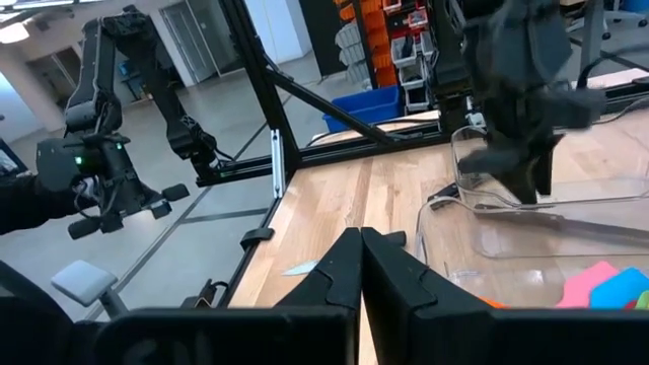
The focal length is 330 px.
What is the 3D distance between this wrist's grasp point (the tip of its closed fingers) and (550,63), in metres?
0.29

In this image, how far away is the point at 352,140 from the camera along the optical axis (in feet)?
2.52

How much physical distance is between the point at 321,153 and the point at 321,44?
12.875 feet

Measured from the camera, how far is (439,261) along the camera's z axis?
421 millimetres

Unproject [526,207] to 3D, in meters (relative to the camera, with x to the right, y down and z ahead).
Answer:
(0.280, 0.034, 0.447)

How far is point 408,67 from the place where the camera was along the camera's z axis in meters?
2.26

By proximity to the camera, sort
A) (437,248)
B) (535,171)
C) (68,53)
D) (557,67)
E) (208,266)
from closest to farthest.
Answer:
(557,67) < (535,171) < (437,248) < (208,266) < (68,53)

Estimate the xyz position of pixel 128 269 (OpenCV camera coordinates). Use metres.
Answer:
(-1.449, 0.631, 2.340)

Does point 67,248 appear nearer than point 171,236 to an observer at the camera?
No

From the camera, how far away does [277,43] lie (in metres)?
5.17

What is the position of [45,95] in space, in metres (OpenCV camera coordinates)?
(-4.254, -1.321, 4.810)

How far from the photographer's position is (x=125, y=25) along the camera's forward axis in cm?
63.1

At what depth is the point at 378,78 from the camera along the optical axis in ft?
9.08

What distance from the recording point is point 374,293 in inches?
3.18

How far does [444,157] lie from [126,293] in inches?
88.86

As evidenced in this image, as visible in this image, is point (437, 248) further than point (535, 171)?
Yes

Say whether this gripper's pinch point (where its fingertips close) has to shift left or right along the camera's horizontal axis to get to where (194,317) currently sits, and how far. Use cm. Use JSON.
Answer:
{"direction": "left", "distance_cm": 2.4}

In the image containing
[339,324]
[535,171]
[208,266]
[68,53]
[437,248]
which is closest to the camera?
[339,324]

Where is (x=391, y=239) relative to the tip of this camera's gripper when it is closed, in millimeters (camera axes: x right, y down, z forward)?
(85, 63, 358)

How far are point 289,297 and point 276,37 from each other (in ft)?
18.52

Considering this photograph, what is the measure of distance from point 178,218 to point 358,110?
179.9 centimetres

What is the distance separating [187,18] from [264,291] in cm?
613.4

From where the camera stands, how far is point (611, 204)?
1.345 feet

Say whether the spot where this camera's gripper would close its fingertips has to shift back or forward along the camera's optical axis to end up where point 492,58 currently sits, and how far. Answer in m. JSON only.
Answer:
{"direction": "forward", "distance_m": 0.189}

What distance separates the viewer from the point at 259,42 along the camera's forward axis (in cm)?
65.7

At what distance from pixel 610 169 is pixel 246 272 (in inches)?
22.38

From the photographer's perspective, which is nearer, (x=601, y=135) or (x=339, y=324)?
(x=339, y=324)
